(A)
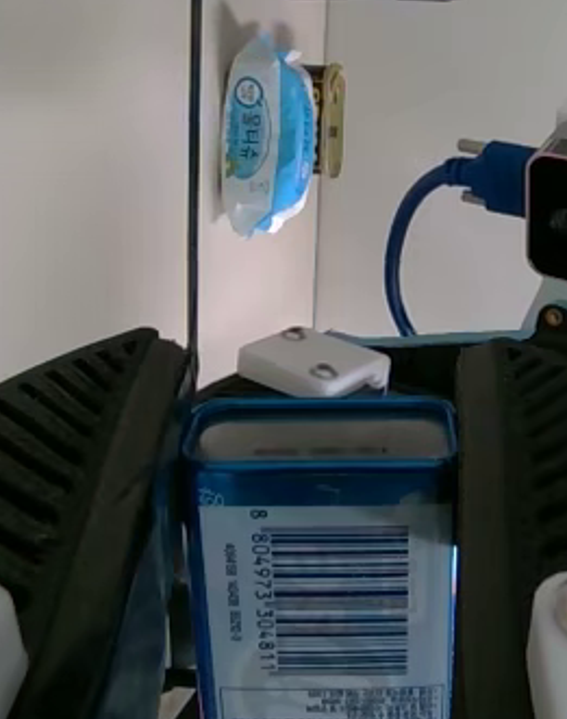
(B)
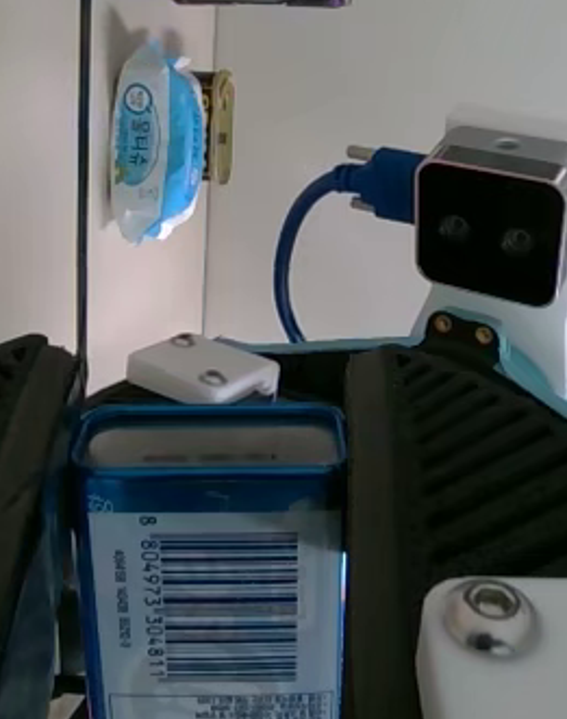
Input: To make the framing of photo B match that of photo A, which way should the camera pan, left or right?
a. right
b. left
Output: b
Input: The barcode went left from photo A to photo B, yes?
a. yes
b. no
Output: a
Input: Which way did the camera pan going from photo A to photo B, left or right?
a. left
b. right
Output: b
